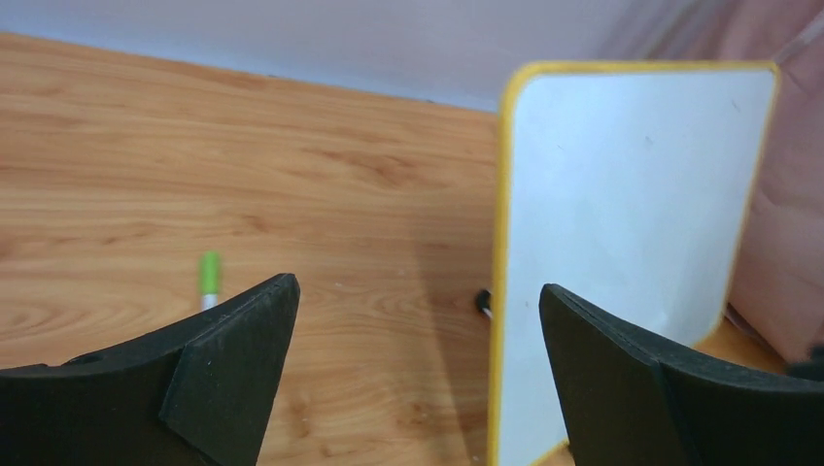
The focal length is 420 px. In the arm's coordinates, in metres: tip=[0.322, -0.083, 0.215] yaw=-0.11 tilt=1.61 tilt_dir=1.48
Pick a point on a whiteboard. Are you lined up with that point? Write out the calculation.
Whiteboard: pixel (631, 136)
Spot straight below the gripper: (334, 450)
Error right in the picture ≈ 0.139 m
Error up in the picture ≈ 0.147 m
Picture right, in the arm's axes = (cos(yaw), sin(yaw)) = (cos(-0.11), sin(-0.11)) = (0.994, -0.110)
Picture up, in the arm's axes = (-sin(yaw), cos(yaw)) = (0.110, 0.994)
Move = error right · picture right + error up · picture up = 0.139 · (0.994, -0.110) + 0.147 · (0.110, 0.994) = (0.154, 0.131) m
New position = tip + move = (0.322, -0.083) + (0.154, 0.131) = (0.476, 0.048) m
Distance to move = √(0.154² + 0.131²) = 0.202 m
Lined up (within 0.02 m)? 0.202 ≥ 0.02, so no
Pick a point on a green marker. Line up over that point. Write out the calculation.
Green marker: pixel (210, 261)
Spot straight below the gripper: (334, 450)
Error right in the picture ≈ -0.126 m
Error up in the picture ≈ 0.129 m
Picture right, in the arm's axes = (cos(yaw), sin(yaw)) = (cos(-0.11), sin(-0.11)) = (0.994, -0.110)
Picture up, in the arm's axes = (-sin(yaw), cos(yaw)) = (0.110, 0.994)
Move = error right · picture right + error up · picture up = -0.126 · (0.994, -0.110) + 0.129 · (0.110, 0.994) = (-0.111, 0.142) m
New position = tip + move = (0.322, -0.083) + (-0.111, 0.142) = (0.211, 0.059) m
Distance to move = √((-0.111)² + 0.142²) = 0.180 m
Lined up before the move (within 0.02 m)? 0.180 ≥ 0.02, so no
